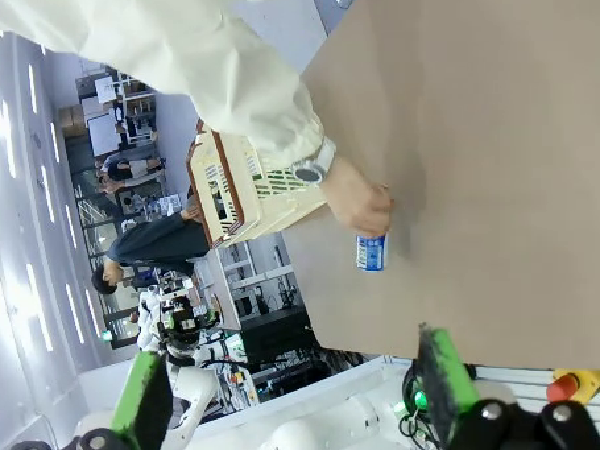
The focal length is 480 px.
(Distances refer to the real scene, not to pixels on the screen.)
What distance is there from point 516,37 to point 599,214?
0.209 meters

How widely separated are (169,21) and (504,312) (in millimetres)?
546

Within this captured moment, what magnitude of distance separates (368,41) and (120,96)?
5294 millimetres

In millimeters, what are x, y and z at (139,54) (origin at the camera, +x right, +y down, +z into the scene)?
(-180, -189, 490)

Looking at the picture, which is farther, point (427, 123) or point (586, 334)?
point (427, 123)

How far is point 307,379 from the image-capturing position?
12.016 feet

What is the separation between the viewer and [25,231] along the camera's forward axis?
4612 millimetres

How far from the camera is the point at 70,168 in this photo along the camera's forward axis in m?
5.189

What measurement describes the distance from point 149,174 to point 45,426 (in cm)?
311.4

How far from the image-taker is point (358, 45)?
29.10 inches

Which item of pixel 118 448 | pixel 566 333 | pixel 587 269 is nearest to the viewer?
pixel 118 448

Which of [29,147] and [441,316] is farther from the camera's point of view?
[29,147]

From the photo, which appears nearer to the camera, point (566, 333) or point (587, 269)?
point (587, 269)

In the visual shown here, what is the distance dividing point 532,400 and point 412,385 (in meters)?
0.335

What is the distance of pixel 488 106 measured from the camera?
529mm

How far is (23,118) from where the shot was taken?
471.3 cm

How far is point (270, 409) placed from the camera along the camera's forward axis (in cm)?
200.9

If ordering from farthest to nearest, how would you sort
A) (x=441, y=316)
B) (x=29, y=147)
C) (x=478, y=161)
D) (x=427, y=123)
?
1. (x=29, y=147)
2. (x=441, y=316)
3. (x=427, y=123)
4. (x=478, y=161)

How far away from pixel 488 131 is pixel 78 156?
5.530m

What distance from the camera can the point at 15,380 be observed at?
331.1cm

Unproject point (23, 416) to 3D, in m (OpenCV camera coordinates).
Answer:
(-2.241, 1.556, 3.209)

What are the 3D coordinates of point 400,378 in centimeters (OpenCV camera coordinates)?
(24.5, 37.5, 111.6)

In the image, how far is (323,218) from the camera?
3.405 ft
